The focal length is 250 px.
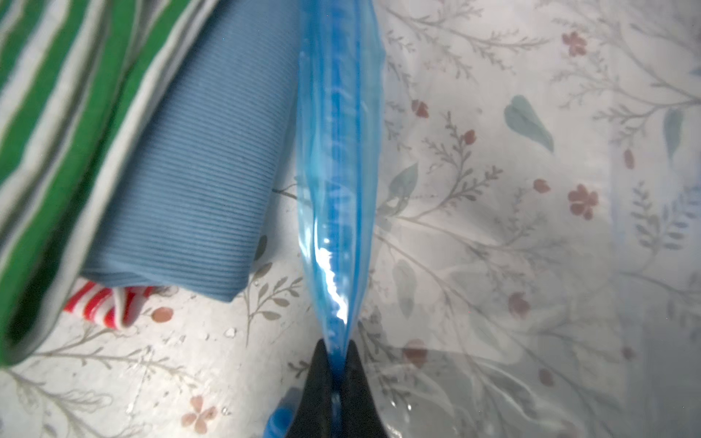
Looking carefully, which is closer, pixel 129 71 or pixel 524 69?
pixel 129 71

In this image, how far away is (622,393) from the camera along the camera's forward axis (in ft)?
0.37

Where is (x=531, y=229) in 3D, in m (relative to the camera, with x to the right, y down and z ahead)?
(0.092, 0.006, 0.118)

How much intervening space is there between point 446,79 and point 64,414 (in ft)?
0.66

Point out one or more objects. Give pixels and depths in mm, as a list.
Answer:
- ribbed blue cloth (197,171): 72 mm
- red-striped cloth (102,303): 76 mm

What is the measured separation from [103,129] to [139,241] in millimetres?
27

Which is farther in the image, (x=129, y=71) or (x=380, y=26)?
(x=380, y=26)

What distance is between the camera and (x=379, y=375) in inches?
3.95

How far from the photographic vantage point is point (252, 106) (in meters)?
0.08

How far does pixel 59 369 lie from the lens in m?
0.09

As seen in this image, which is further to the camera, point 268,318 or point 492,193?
point 492,193

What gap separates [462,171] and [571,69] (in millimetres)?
89

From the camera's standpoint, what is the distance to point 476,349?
10.7 centimetres

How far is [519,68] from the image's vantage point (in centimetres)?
12.9

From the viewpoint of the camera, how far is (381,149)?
0.370 ft

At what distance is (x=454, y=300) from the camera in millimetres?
109

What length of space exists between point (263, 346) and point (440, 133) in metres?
0.12

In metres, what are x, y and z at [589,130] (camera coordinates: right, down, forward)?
(0.132, -0.042, 0.130)
